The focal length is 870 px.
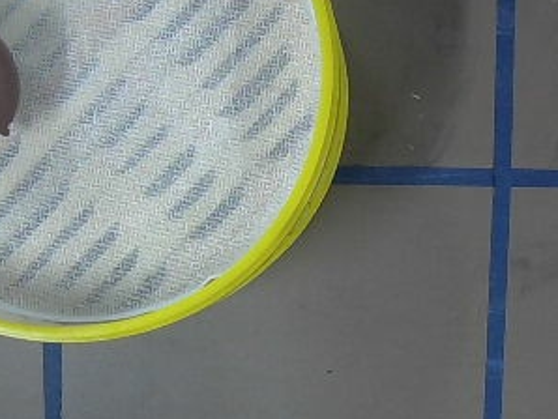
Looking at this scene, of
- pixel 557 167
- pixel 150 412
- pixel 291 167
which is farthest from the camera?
pixel 150 412

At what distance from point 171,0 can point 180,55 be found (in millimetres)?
23

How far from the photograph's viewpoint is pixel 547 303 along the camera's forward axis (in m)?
0.458

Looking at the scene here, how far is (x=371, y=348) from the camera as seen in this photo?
18.56 inches

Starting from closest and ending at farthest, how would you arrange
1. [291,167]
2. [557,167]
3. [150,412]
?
[291,167]
[557,167]
[150,412]

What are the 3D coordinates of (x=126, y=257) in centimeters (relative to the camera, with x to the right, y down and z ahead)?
(-6.6, 2.1, 39.5)

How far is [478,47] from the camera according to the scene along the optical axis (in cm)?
45.6

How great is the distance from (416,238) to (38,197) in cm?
19.1

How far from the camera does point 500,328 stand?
1.517 feet

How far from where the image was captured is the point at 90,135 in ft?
1.299

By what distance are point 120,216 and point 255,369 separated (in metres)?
0.132

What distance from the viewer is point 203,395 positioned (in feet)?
1.589

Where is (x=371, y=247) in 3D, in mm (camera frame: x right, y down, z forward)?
(50, 21, 469)

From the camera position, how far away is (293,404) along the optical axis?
0.479 metres

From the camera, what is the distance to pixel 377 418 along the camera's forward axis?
47.3cm

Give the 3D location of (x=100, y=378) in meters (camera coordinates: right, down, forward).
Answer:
(-0.098, 0.094, 0.491)

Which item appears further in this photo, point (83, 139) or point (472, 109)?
point (472, 109)

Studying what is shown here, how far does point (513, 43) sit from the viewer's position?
45.3cm

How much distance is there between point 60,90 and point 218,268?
10.2 centimetres

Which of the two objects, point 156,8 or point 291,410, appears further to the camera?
point 291,410

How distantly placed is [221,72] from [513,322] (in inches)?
8.20

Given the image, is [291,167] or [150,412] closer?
[291,167]

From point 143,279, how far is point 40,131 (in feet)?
0.254
